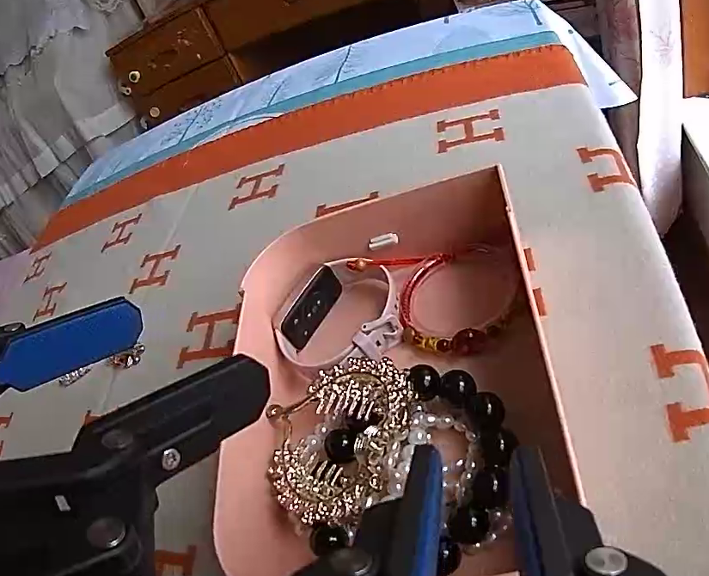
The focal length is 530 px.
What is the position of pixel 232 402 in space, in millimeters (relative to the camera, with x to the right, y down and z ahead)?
(-31, 28, 128)

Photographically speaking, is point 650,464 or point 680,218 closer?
point 650,464

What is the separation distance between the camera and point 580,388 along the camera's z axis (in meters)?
0.19

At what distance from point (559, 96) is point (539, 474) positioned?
316 mm

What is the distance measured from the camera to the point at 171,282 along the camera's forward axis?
0.38 metres

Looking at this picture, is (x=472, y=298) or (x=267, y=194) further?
(x=267, y=194)

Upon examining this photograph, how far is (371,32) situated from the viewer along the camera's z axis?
47.34 inches

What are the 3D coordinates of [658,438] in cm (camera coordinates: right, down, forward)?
(11.1, 5.6, 16.5)

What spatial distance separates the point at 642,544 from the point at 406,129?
0.32m

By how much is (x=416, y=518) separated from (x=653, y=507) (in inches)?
4.55

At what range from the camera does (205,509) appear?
0.23 m

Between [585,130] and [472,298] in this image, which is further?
[585,130]

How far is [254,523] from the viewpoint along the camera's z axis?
190 millimetres

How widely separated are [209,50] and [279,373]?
1.23m

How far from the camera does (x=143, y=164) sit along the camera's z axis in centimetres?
59.4

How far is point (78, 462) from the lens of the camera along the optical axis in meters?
0.09

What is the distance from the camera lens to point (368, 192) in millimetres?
346
